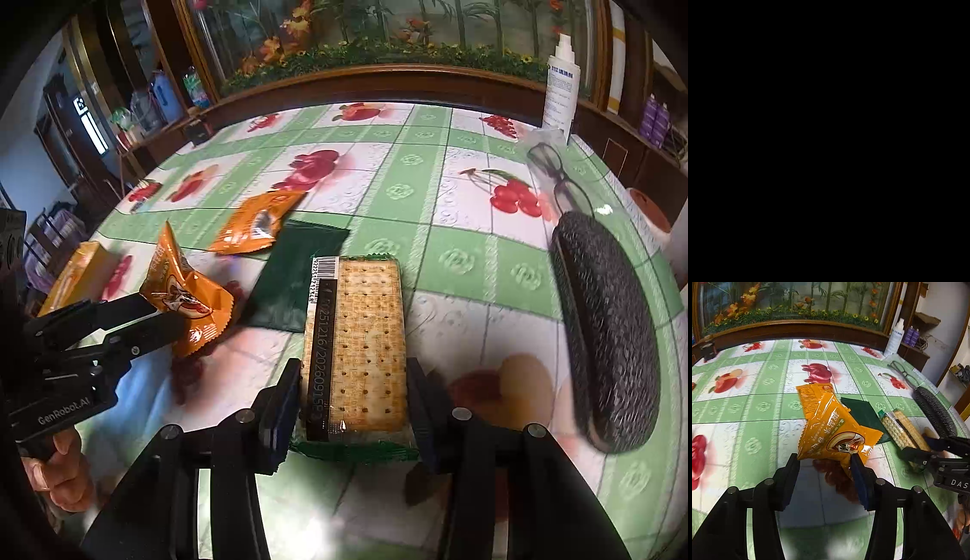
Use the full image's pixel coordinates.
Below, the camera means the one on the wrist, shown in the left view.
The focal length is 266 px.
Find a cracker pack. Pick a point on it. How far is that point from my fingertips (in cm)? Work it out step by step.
Where the fingertips would meet: pixel (352, 369), depth ≈ 12.9 cm
Cracker pack: pixel (355, 344), depth ≈ 11.4 cm
Ahead = object depth − fingertip depth = 11.4 − 12.9 = -1.5 cm
Right of the fingertips ≈ 0.1 cm
Down from the fingertips ≈ -1.5 cm
Total distance = √(ahead² + right² + down²) = √((-1.5)² + 0.1² + (-1.5)²) = 2.1 cm
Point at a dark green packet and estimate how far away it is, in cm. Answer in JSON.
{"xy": [296, 276], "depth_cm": 16.9}
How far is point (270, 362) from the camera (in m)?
0.144
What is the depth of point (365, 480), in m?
0.101
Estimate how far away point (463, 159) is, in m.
0.226
